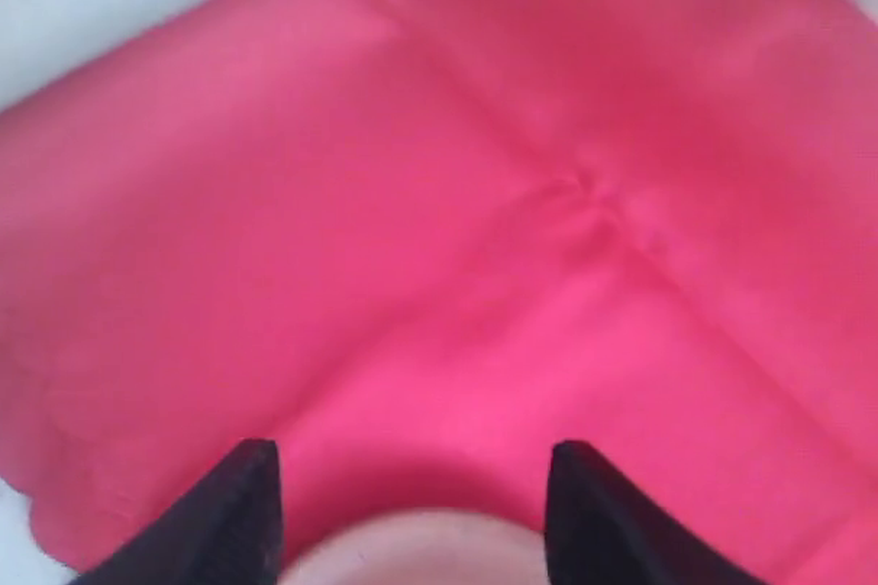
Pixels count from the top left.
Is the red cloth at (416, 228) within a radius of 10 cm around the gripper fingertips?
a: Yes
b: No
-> b
